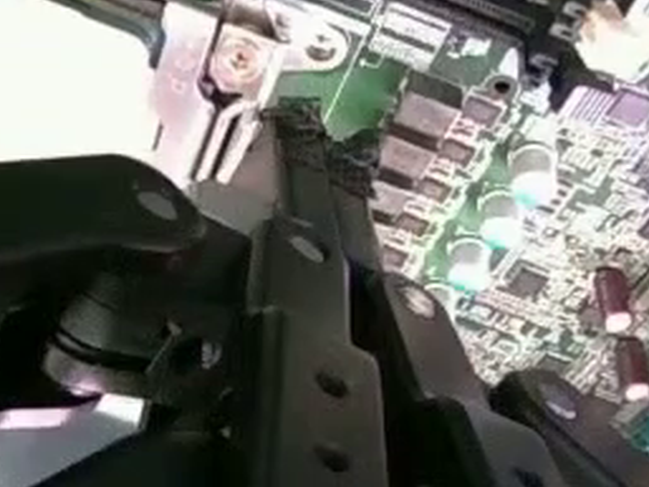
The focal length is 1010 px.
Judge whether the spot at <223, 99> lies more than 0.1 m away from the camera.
yes
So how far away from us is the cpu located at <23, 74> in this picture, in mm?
181 mm from the camera.
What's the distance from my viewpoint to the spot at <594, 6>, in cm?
Around 15.2 cm.
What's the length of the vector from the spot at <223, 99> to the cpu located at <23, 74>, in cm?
3.7 cm or so.
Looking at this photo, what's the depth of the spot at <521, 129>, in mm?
Roughly 185 mm from the viewpoint.
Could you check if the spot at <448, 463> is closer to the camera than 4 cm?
no
